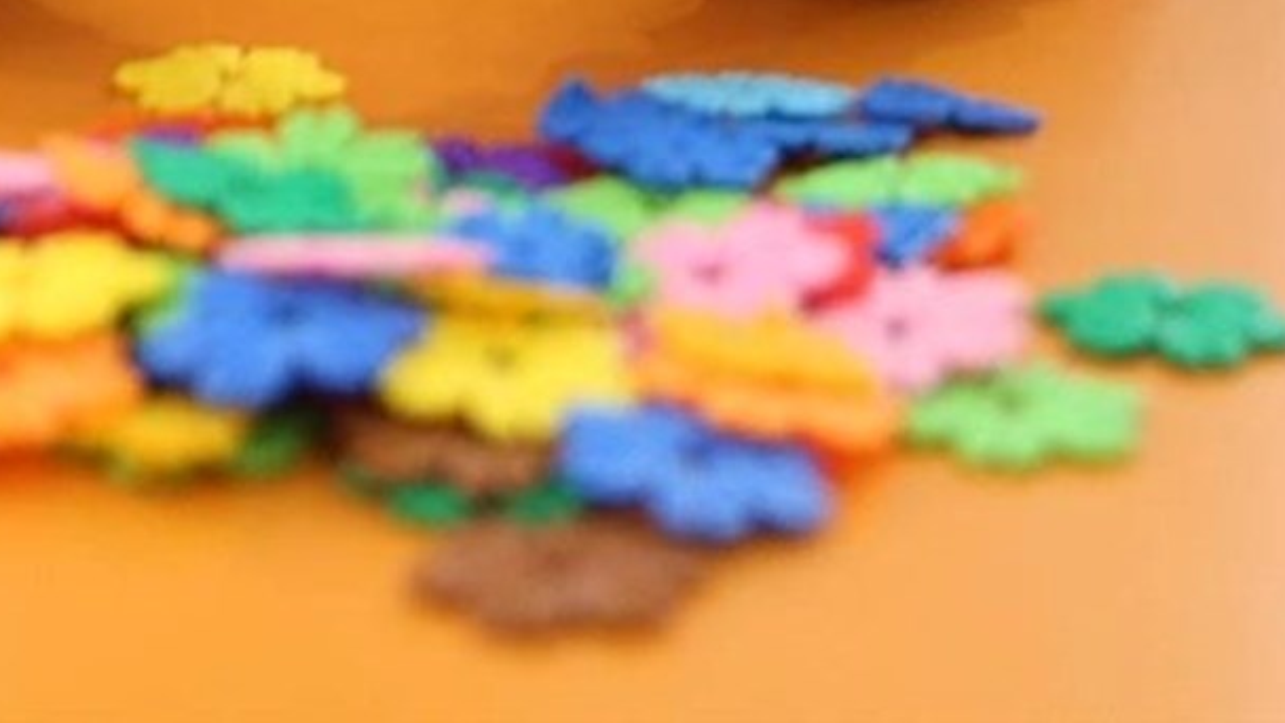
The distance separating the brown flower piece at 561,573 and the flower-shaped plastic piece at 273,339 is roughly 5.6 cm.
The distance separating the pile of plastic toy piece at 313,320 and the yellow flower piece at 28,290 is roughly 3.7 cm.
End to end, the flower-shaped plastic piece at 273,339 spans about 3.4 cm.
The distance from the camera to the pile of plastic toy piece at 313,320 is 55.1 cm.
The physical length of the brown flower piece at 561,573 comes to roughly 3.3 cm.
